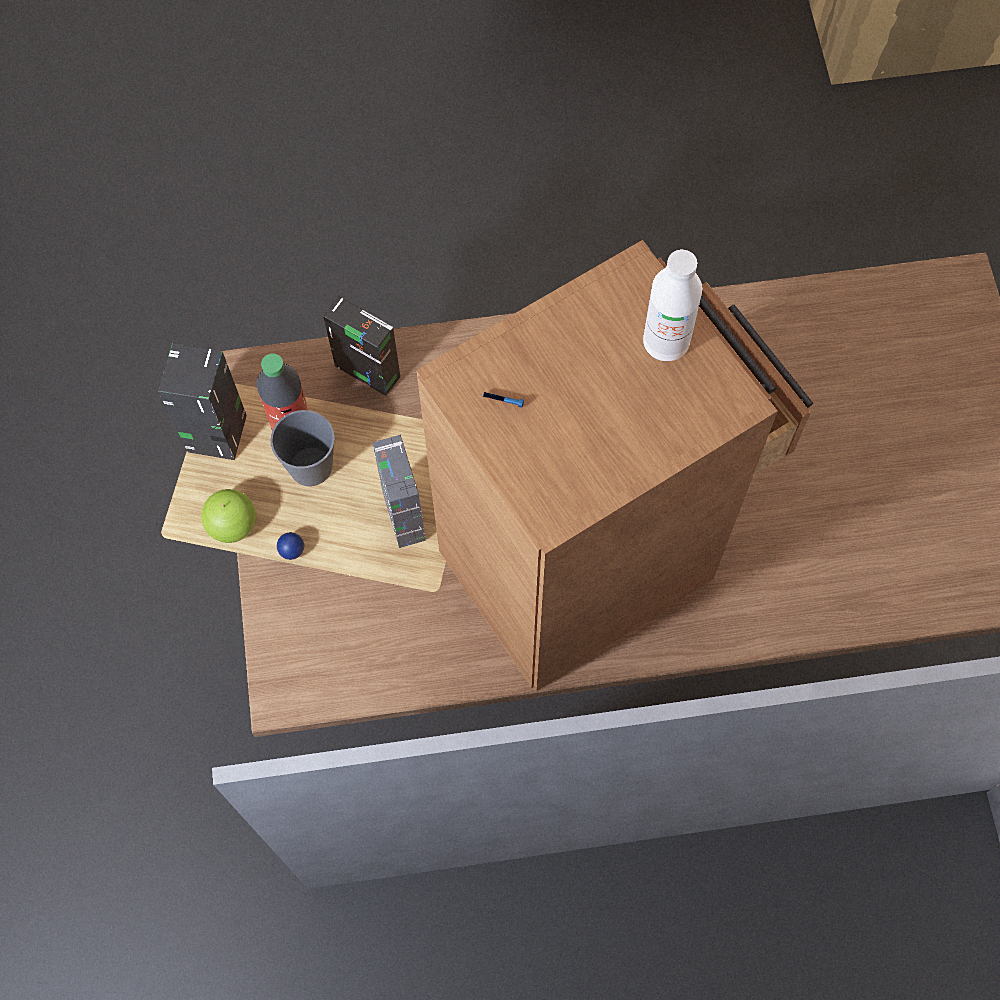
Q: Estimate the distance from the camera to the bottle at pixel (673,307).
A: 1.58 m
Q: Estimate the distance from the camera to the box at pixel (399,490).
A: 2.05 m
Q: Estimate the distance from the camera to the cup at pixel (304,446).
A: 2.26 m
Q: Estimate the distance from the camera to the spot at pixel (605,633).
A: 2.08 m
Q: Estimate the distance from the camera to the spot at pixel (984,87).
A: 3.25 m
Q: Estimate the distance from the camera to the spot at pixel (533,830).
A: 2.41 m
